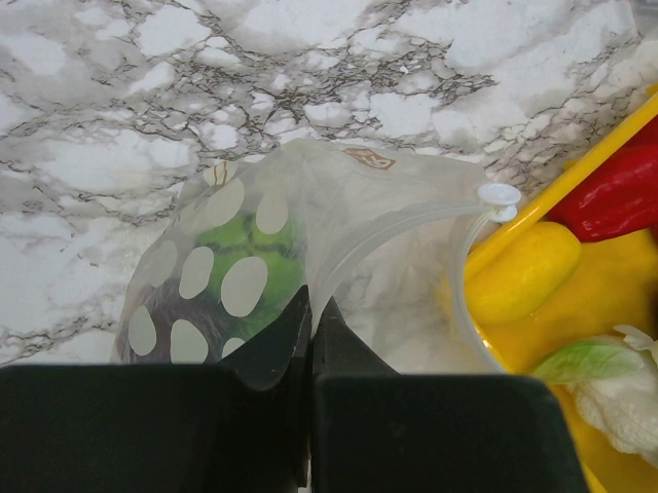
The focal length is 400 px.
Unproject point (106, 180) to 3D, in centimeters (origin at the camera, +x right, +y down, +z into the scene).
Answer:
(-17.9, -5.6, 31.7)

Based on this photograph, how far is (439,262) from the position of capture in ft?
1.17

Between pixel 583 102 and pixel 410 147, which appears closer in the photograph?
pixel 410 147

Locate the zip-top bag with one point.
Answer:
[340,205]

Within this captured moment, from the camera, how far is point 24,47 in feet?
1.02

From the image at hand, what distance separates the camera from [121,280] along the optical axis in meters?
0.32

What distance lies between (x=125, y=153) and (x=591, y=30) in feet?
1.48

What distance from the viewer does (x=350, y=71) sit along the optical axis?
0.35 m

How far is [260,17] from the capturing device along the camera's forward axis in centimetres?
34.3

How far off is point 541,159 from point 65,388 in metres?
0.42

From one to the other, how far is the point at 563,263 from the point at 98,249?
1.205 feet

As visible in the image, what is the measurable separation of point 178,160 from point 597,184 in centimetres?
34.1

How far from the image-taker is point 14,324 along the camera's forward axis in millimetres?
301

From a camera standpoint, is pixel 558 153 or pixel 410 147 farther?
pixel 558 153

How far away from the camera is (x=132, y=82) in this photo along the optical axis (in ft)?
1.06

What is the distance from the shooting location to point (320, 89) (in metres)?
0.35

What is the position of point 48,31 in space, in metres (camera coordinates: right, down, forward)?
(-0.224, -0.175, 0.316)

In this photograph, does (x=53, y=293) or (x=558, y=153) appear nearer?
(x=53, y=293)
